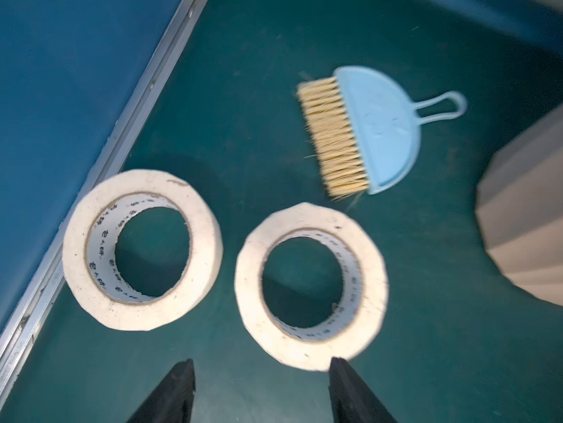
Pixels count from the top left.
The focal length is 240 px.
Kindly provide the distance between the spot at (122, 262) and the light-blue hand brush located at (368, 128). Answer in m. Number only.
0.257
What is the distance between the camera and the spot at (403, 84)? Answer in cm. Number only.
25.3
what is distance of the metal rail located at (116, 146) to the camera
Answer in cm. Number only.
23.6
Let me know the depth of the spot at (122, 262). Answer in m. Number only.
0.202
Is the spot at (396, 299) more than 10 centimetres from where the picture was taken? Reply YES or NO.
YES.
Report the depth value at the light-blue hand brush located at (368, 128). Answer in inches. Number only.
9.3
